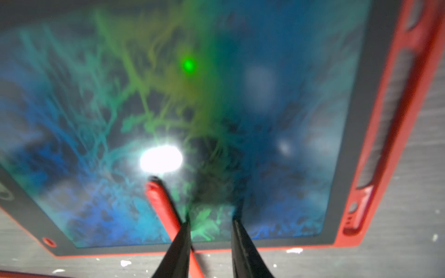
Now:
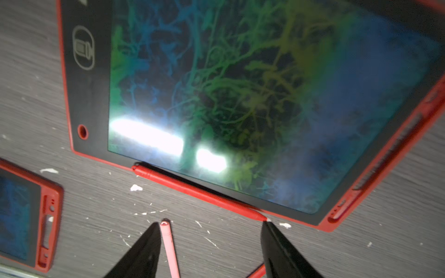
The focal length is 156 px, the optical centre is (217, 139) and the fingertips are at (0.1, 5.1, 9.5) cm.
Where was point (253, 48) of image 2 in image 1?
[113, 108]
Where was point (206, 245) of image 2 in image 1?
out of view
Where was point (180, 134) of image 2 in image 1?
[118, 214]
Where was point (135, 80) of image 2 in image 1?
[47, 189]
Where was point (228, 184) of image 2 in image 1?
[197, 238]
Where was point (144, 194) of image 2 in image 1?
[135, 266]
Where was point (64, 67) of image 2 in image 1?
out of view
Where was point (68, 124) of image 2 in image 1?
[35, 240]
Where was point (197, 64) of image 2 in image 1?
[79, 151]
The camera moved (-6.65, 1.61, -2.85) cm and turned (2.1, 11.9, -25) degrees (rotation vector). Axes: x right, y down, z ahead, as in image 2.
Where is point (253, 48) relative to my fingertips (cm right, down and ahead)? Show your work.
Same point in image 1: (113, 108)
Lens distortion: small
Without the rotation = (113, 108) rotated by (-2.1, -11.9, 25) degrees = (88, 54)
Disparity in x = 88 - 253 = -165 px
Pixels from centre = 88 - 217 = -129 px
Depth = (focal length * move right - pixels from centre * move ahead) / disparity = (156 * (-6.65) - (-129) * (-2.85)) / (-165) = (-1037.4 - 367.65) / (-165) = -1405.05 / (-165) = 8.5 cm
Right of the camera ~ 2.0 cm
Down from the camera ~ -4.7 cm
Offset = (right, down, depth) - fingertips = (2.0, -4.7, 8.5) - (0.1, 5.1, 9.5) = (1.9, -9.8, -1.0) cm
Between the fingers? no
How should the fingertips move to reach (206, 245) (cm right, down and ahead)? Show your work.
Same point in image 1: out of view, so can't triangulate
Estimated depth ~ 15.8 cm
Right of the camera ~ -1.1 cm
Down from the camera ~ 10.1 cm
Offset = (right, down, depth) - fingertips = (-1.1, 10.1, 15.8) - (0.1, 5.1, 9.5) = (-1.2, 5.0, 6.3) cm
Between the fingers? no
